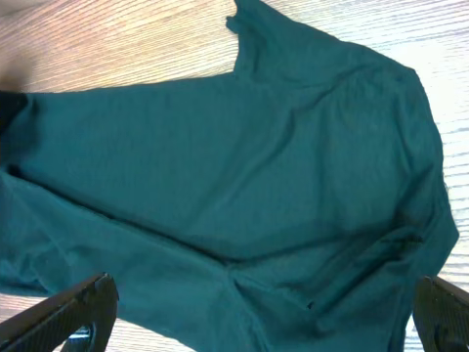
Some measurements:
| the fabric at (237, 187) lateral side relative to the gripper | Left |
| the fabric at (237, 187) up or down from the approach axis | Down |
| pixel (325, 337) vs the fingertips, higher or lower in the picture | Lower |
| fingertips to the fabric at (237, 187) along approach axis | 0.245 metres |
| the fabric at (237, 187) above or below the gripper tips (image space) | Above |
